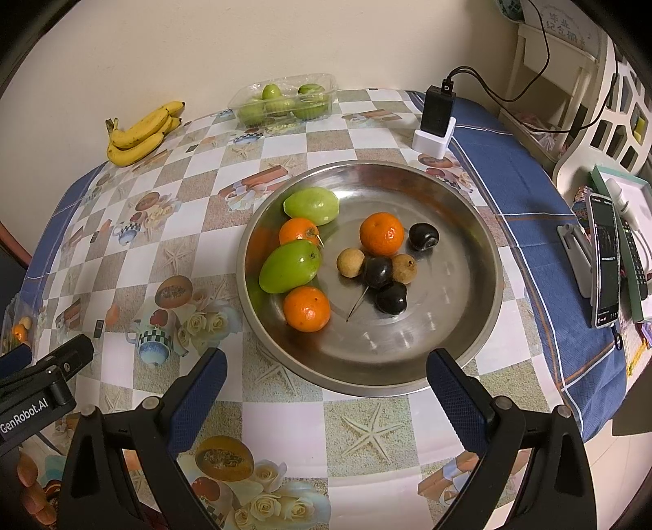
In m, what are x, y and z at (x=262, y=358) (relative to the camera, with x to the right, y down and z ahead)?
(-0.051, 0.065, 0.195)

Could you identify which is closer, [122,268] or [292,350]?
[292,350]

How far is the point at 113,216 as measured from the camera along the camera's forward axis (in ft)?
1.018

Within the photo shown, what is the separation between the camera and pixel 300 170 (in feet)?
0.975

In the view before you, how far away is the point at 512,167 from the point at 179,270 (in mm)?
497

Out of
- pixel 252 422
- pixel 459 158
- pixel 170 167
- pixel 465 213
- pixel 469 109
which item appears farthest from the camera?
pixel 469 109

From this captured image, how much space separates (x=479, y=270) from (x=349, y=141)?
0.253 metres

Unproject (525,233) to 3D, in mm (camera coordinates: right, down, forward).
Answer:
(246, -58, 231)

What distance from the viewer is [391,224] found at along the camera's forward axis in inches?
8.02

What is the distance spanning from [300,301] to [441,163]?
0.905ft

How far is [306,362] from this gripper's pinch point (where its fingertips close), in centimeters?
4.6

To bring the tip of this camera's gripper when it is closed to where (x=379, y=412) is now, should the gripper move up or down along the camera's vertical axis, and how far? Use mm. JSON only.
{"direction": "down", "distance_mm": 63}

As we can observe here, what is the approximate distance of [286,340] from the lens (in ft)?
0.604

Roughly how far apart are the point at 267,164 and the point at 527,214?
361mm

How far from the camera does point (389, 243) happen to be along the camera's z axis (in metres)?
0.204

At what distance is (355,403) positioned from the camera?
172 mm

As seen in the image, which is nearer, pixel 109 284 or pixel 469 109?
pixel 109 284

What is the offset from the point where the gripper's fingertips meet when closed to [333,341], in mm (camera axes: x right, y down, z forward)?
(6, 13, 69)

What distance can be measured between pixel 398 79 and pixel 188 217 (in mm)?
508

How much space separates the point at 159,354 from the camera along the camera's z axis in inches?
7.84

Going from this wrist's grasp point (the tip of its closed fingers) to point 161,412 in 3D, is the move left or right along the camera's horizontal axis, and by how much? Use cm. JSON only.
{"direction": "left", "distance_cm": 5.4}

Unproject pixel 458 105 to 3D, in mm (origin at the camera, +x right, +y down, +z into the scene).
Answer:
(296, -386, 393)

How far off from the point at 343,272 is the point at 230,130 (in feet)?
1.220

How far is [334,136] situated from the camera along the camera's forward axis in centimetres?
33.2

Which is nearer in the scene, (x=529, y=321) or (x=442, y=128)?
(x=529, y=321)

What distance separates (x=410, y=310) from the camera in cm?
20.4

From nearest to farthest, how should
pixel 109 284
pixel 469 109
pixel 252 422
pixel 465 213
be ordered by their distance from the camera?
pixel 252 422, pixel 465 213, pixel 109 284, pixel 469 109
